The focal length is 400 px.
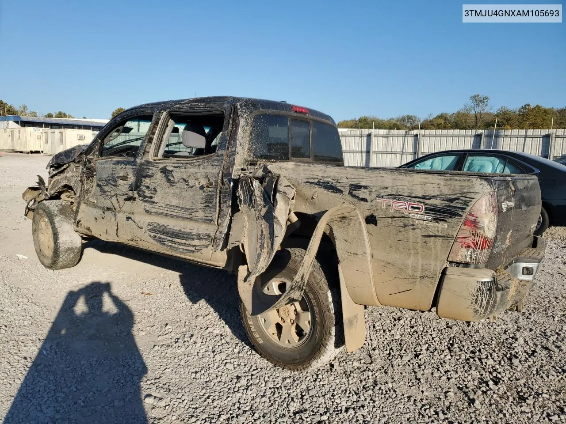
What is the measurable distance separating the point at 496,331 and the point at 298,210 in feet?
7.24

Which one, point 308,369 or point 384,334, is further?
point 384,334

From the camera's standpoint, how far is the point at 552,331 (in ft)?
11.8

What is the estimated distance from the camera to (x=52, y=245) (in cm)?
504

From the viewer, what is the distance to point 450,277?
240cm

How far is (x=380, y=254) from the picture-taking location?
2598 millimetres

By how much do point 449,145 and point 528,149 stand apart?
2.91 metres

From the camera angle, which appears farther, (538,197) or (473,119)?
(473,119)

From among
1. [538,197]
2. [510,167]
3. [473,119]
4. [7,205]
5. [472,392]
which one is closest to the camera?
[472,392]

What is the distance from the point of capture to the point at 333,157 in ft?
15.1

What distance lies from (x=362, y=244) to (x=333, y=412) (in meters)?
1.09

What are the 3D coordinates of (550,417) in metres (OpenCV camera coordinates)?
(1.64, 1.26, 2.49)

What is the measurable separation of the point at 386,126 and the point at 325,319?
37089 millimetres

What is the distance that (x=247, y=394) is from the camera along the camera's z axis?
2770 mm

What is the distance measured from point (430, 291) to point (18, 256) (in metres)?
5.55

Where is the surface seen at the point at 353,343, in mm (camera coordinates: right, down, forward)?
(482, 898, 2764)

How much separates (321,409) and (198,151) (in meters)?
2.68

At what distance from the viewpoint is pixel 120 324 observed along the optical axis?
3.70 m

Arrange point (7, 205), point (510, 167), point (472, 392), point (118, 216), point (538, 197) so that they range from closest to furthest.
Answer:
1. point (472, 392)
2. point (538, 197)
3. point (118, 216)
4. point (510, 167)
5. point (7, 205)

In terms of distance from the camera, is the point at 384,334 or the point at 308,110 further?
the point at 308,110

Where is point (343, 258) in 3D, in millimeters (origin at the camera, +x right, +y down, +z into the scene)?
(402, 309, 2680)

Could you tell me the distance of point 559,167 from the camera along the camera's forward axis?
6.67 m

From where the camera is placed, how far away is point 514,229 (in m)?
2.88
